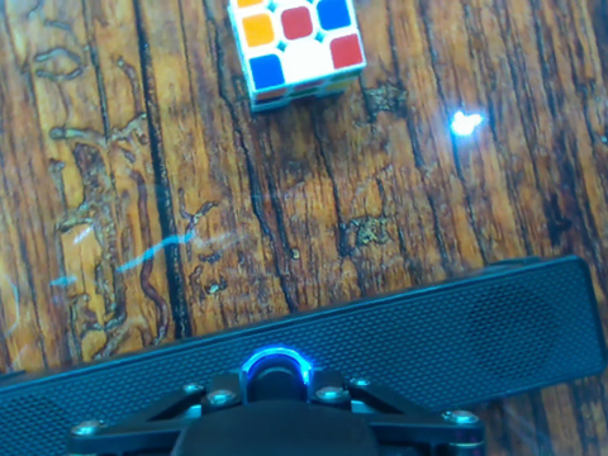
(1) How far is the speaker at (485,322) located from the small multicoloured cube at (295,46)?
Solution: 16.2 centimeters
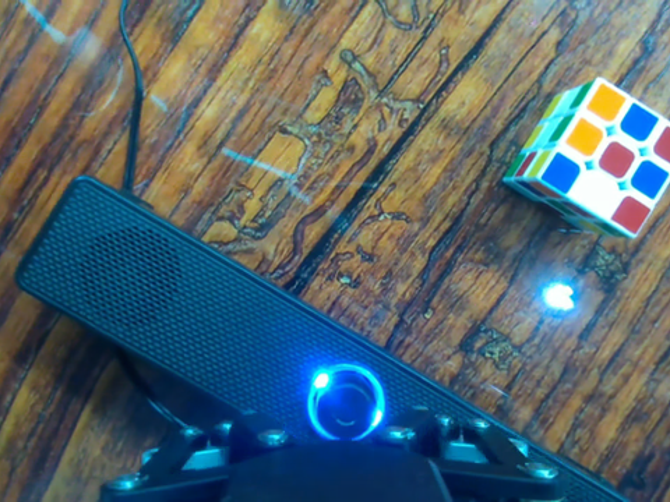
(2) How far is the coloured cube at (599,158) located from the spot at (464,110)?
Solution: 8.1 centimeters
